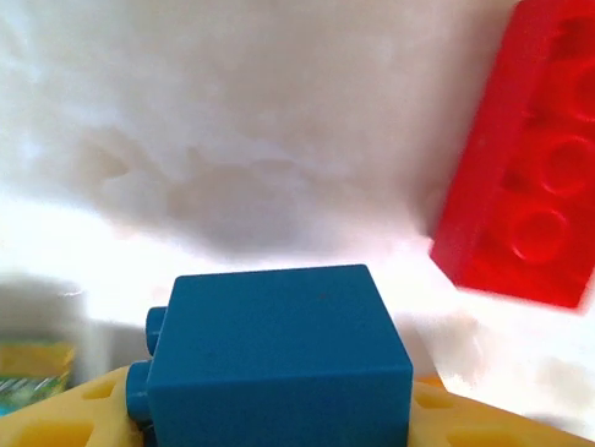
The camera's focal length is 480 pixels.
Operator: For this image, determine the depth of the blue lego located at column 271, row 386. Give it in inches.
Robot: 2.7 inches
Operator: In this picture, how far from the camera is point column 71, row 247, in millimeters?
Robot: 126 millimeters
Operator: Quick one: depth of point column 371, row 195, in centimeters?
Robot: 12.7 centimeters
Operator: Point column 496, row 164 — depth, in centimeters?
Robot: 10.6 centimeters
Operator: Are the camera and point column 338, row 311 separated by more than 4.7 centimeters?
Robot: Yes
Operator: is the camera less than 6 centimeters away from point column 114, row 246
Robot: No
